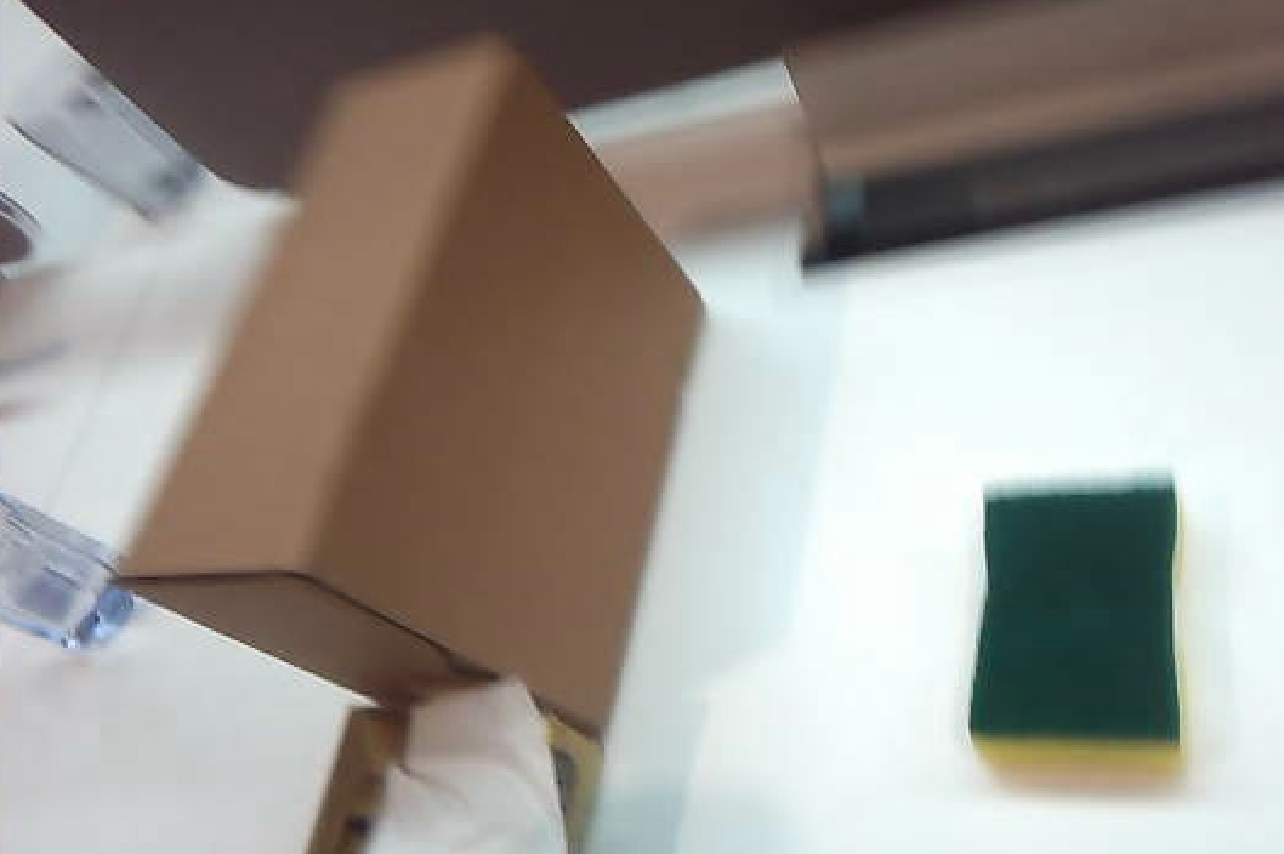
Q1. What's the range from the camera to the sponge at (1076, 661)? A rough figure will do. Spell it out.
A1. Thirty-eight centimetres

Q2. How far away does the brown cardboard box at (406, 503) sit from the point where this was shot? A rough figure will do. Spell it out.
A2. Thirty-seven centimetres

Q3. Tell me how wide the sponge at (1076, 661) is. A rough figure will do. Spell it out.
A3. Six centimetres

Q4. Can you estimate how wide the brown cardboard box at (406, 503) actually is? A rough figure will do. Spell it out.
A4. Eighteen centimetres

